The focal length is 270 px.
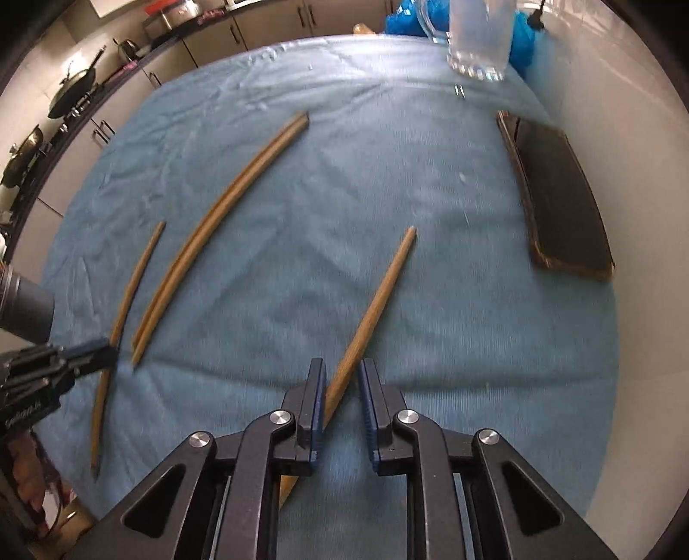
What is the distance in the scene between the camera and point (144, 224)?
18.7 cm

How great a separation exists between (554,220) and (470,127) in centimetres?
10.9

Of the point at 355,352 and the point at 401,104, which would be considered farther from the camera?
the point at 401,104

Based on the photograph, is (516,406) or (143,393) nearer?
(516,406)

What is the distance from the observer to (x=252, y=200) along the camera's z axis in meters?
0.17

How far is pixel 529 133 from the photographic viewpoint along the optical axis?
15.6cm

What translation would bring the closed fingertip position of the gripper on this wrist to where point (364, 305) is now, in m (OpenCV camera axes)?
(0.012, -0.033, 0.010)

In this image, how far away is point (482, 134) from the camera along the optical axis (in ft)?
0.56

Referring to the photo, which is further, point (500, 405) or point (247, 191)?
point (247, 191)

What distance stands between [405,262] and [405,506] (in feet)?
0.44

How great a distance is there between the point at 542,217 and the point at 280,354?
18.8 cm

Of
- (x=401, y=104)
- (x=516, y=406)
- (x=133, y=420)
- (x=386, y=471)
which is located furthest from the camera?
(x=401, y=104)

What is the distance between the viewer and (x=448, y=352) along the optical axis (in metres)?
0.12

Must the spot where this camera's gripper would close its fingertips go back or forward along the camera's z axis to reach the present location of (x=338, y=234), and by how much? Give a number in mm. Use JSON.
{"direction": "forward", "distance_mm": 25}

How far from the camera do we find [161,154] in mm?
222

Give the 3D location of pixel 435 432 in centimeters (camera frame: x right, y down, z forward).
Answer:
(2.9, 4.0, 6.9)

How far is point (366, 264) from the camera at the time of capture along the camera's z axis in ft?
0.48

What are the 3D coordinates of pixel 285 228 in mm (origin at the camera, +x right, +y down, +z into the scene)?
(-34, -44, 161)

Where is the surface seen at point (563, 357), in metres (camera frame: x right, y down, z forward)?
(0.132, 0.035, 0.112)

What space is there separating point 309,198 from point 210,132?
168 millimetres

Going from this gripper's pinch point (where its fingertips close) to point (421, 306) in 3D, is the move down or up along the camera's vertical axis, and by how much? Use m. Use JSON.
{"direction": "up", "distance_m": 0.032}

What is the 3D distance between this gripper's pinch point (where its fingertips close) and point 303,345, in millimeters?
25

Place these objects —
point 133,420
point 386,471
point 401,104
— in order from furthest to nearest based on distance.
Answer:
point 401,104 > point 133,420 > point 386,471

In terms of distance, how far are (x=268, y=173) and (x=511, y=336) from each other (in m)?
0.20

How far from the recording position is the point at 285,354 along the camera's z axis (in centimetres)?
13.7

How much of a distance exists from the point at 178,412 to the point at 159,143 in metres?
0.31

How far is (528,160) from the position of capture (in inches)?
5.82
